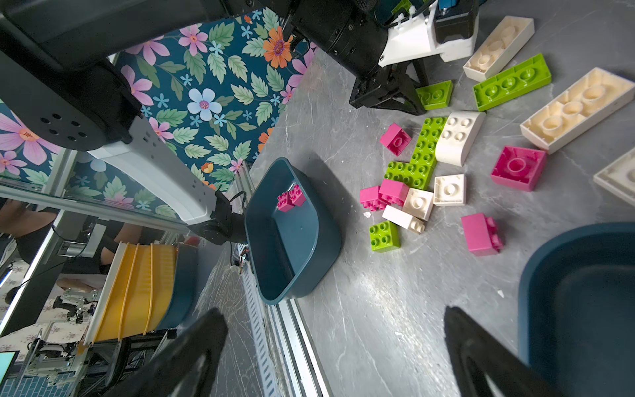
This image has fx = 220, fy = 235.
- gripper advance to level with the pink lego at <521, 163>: 13.6 cm.
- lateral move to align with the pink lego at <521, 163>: 18.2 cm right.
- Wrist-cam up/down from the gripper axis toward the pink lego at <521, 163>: Up.
